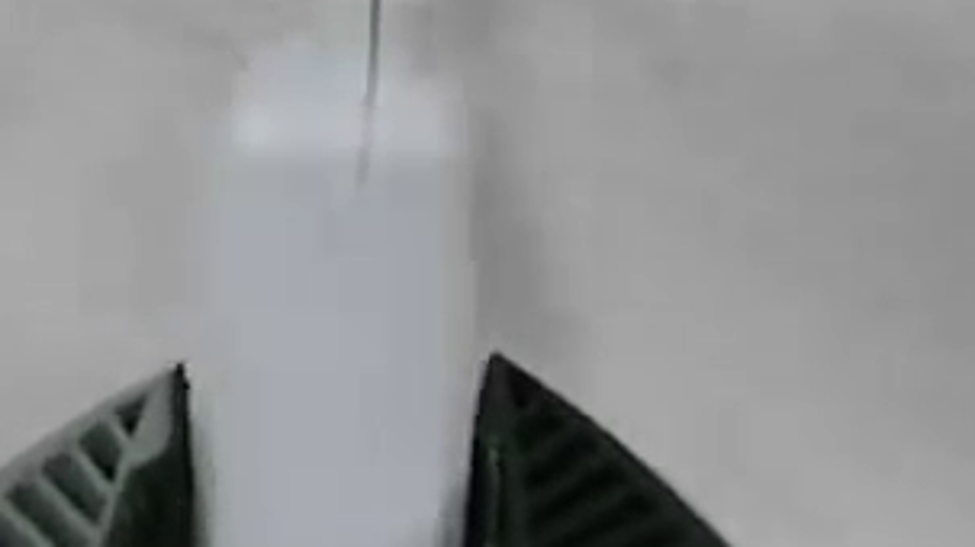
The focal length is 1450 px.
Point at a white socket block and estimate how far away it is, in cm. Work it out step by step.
Location: (336, 349)
Endpoints: (201, 342), (474, 342)
Size in pixels = 474 − 201 = 273 px
Actual size ≈ 2.1 cm
Distance from the camera = focal length × actual size ÷ size in pixels = 1450 × 2.1 ÷ 273 = 11.2 cm
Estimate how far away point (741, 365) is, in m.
0.14
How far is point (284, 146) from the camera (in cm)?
10.9
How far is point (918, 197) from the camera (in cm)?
13.5
